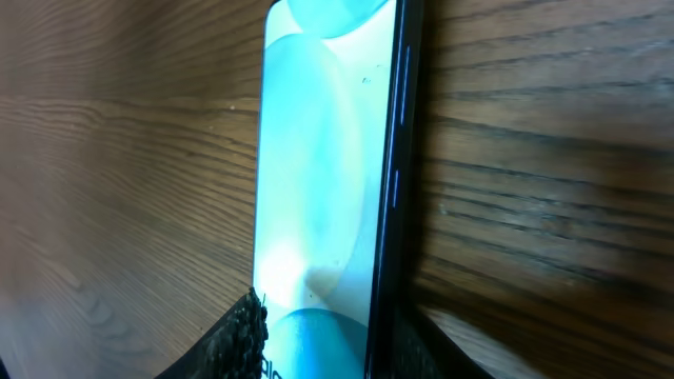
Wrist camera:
- deeper object, the spot at x=542, y=293 vs the spot at x=178, y=136: spot at x=178, y=136
- sensor-to-spot at x=32, y=57 distance (centimeters): 37.4
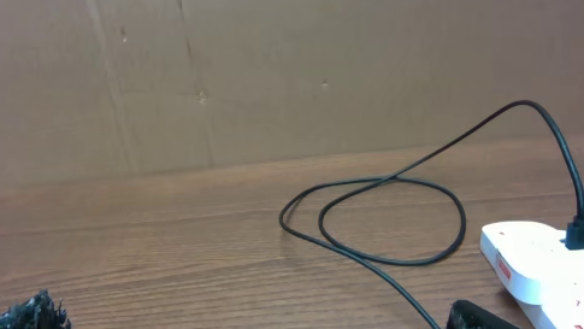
- deeper object, the spot at x=213, y=253 vs the spot at x=71, y=64: spot at x=71, y=64
- sensor-to-spot at x=46, y=210 distance (centimeters): 57.8
